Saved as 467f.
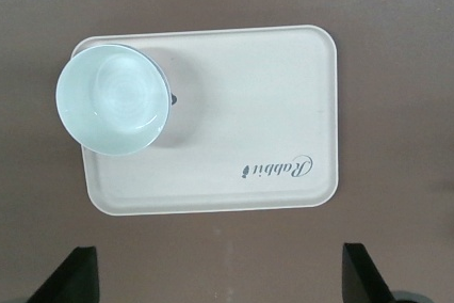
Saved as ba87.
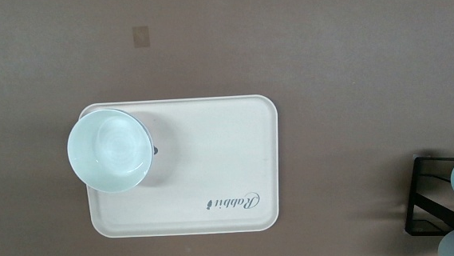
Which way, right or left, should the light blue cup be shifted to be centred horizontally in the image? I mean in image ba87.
Right.
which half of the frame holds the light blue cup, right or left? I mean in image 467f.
Left.
